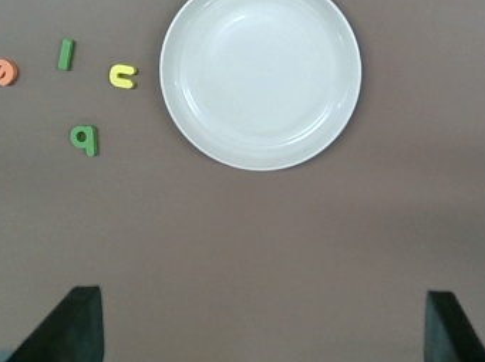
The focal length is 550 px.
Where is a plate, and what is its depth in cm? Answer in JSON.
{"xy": [262, 58], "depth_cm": 55.9}
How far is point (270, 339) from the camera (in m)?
0.620
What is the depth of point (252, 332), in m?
0.618
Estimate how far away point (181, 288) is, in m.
0.608
